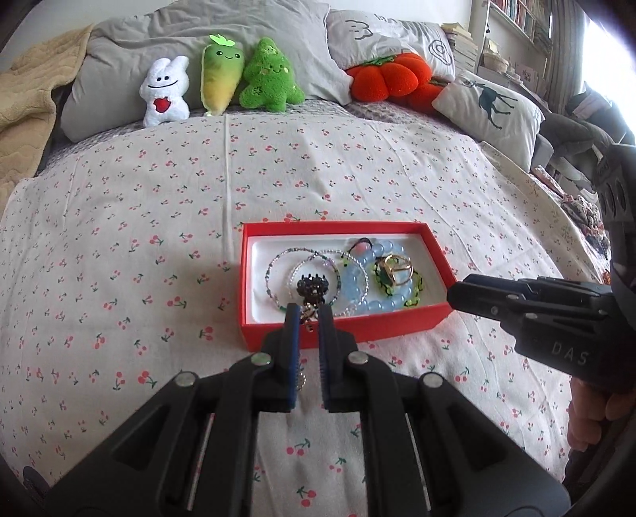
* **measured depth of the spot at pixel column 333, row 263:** 8 in
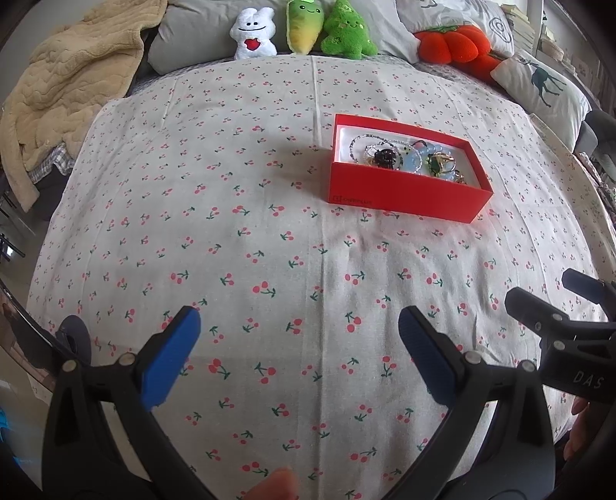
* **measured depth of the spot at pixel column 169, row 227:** 9 in
